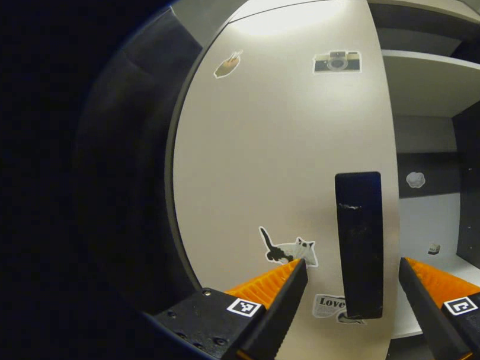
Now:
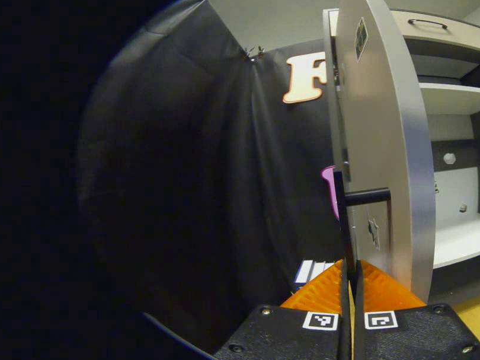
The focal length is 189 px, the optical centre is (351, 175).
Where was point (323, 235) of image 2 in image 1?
hidden
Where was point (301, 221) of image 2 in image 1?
hidden
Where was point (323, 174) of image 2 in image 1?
hidden
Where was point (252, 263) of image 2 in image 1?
hidden
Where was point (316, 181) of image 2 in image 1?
hidden
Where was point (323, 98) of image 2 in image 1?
hidden
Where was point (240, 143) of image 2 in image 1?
hidden
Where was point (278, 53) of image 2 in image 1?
hidden
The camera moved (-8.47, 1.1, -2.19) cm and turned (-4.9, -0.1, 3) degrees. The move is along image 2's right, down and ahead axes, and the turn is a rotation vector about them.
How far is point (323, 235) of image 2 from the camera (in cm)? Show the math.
In image 1: hidden, so can't triangulate
Depth by eye ≈ 73.7 cm
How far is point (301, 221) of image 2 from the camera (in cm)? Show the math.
In image 1: hidden, so can't triangulate
Depth by eye ≈ 72.9 cm
